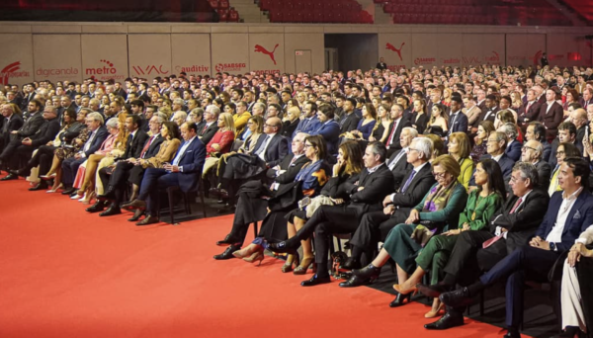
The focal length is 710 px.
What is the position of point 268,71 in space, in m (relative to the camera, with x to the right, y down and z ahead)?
(-0.98, -3.38, 24.84)

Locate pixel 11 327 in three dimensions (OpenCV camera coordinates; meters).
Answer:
(-2.10, 1.17, 5.27)

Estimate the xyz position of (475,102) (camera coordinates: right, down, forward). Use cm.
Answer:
(323, -120, 1288)

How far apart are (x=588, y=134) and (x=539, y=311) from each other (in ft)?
10.2

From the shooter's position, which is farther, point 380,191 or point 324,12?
point 324,12

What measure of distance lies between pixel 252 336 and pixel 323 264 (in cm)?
124

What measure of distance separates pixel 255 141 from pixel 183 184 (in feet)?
3.84

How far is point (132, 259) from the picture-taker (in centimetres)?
700

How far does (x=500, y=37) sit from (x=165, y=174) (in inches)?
996

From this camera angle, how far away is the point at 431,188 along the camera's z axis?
5797 millimetres

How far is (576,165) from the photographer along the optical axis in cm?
482

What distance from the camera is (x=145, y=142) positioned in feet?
31.1

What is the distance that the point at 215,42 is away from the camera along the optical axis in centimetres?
2367

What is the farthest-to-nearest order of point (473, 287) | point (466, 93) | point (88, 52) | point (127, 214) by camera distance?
1. point (88, 52)
2. point (466, 93)
3. point (127, 214)
4. point (473, 287)

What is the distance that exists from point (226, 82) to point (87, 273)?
1280 centimetres

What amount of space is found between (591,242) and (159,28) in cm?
1951

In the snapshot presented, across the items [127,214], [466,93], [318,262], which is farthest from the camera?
[466,93]

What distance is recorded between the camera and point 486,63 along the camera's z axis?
30266mm

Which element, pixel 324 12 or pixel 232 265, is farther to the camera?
pixel 324 12

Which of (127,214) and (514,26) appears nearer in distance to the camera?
(127,214)

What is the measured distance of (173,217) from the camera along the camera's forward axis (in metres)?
8.62

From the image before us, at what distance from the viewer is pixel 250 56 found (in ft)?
80.3

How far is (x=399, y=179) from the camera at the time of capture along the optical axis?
7.05 metres
